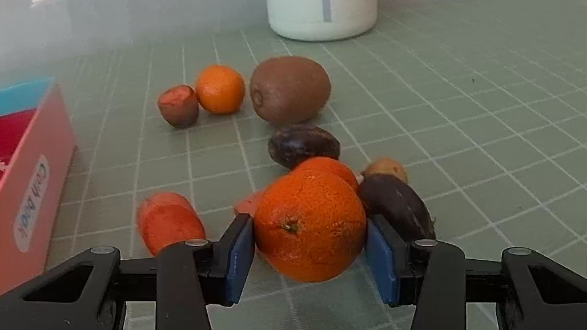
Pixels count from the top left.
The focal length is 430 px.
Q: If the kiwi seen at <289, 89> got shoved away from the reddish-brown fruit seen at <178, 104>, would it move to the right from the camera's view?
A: yes
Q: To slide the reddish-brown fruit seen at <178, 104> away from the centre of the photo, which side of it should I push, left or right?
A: right
